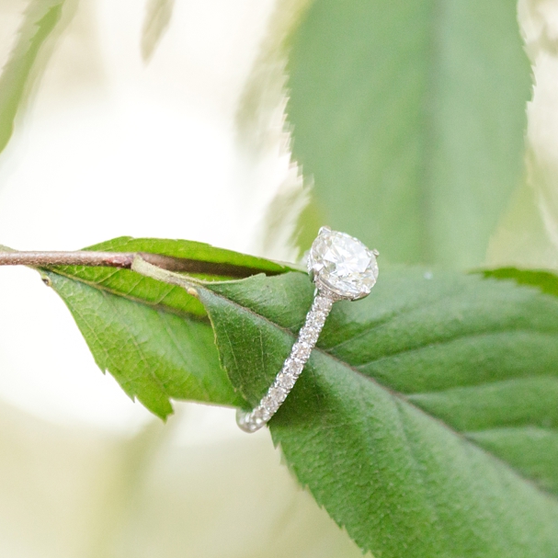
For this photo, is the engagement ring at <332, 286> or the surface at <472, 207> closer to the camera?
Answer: Looks like the engagement ring at <332, 286>.
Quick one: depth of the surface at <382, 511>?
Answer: The depth is 12.7cm.
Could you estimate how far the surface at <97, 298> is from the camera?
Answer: 12.7cm, roughly.
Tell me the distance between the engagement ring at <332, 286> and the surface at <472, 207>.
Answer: It comes to 4.8cm.
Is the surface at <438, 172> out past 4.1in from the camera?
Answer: yes
